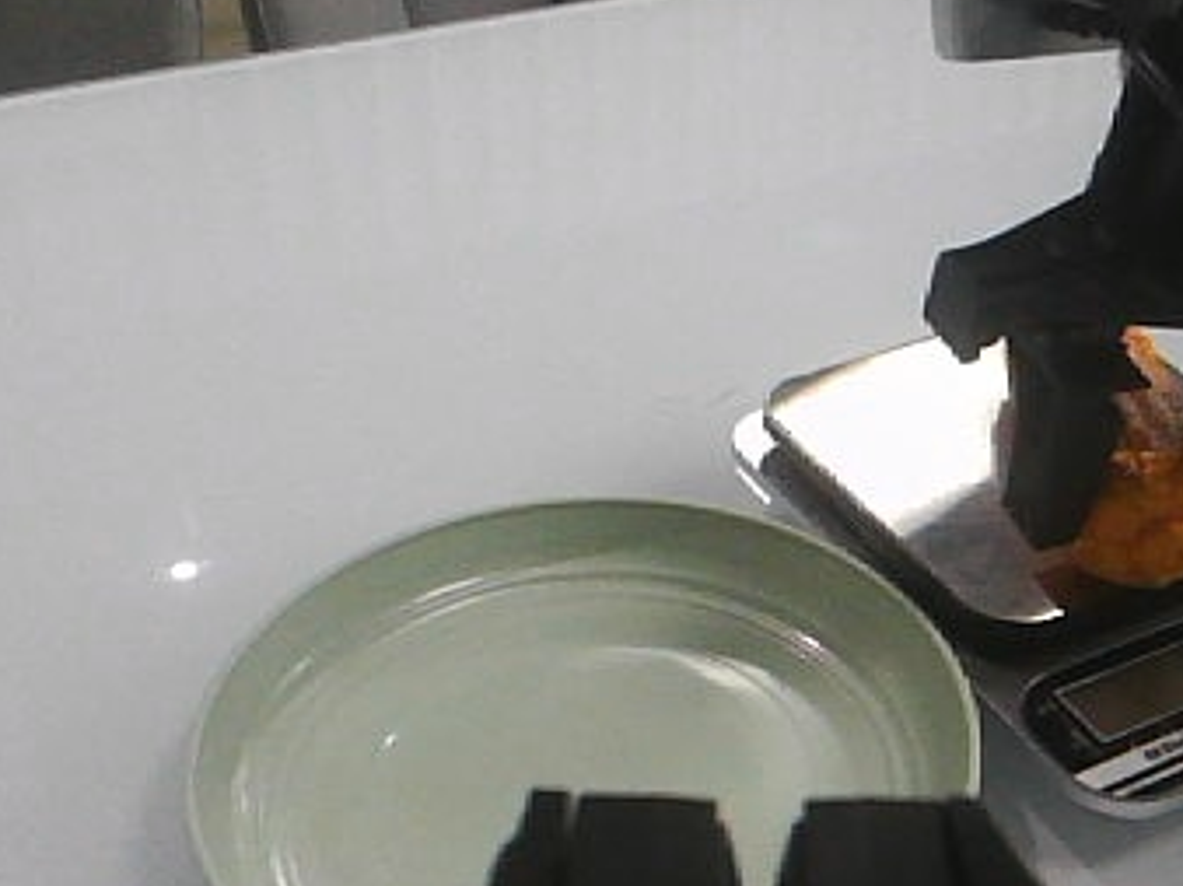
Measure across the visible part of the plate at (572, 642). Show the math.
Physical size: about 19.6 cm
Opposite edges: (190, 790), (973, 707)
Size in pixels = sqrt((973 - 190)^2 + (790 - 707)^2) = 787 px
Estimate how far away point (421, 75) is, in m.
0.869
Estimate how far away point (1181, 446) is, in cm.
46.5
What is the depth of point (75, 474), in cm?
57.4
